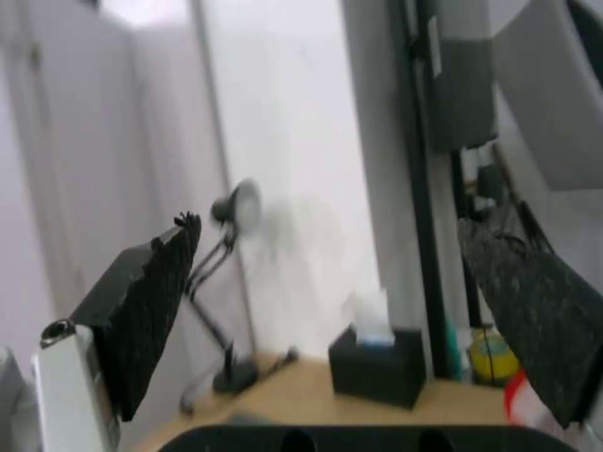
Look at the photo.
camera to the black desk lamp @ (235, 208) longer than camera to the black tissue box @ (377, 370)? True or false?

True.

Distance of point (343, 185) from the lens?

Around 80.8 cm.

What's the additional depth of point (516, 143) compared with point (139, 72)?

It's 97.1 cm deeper.

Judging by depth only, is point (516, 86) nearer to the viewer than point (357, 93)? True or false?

False.

